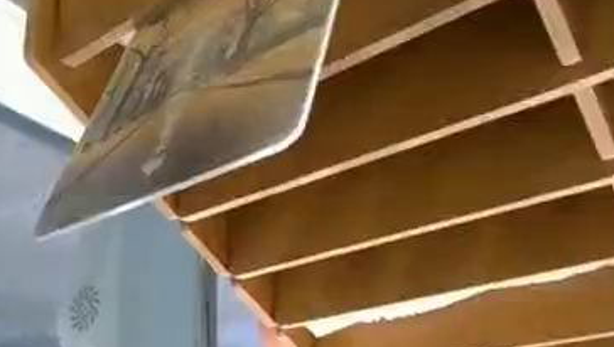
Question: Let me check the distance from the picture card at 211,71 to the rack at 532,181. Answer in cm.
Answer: 8.8 centimeters

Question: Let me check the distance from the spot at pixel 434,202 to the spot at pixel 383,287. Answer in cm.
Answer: 3.7 centimeters

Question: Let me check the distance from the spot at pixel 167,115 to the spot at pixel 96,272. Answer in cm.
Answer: 129.2 centimeters

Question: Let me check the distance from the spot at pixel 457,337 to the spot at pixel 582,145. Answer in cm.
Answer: 7.3 centimeters

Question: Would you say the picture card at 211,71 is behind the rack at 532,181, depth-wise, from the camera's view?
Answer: nope

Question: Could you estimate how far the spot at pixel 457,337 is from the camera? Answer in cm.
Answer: 22.3 centimeters

